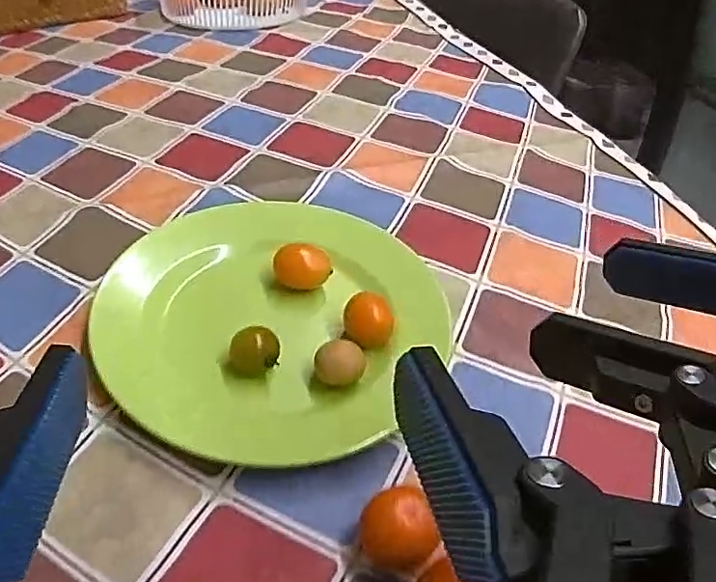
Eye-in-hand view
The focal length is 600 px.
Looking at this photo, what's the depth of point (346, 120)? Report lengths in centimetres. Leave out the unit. 59
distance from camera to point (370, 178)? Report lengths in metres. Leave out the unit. 0.51
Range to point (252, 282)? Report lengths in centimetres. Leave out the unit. 39
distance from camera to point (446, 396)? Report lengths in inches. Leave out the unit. 4
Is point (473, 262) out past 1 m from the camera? no
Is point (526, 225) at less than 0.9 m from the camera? yes
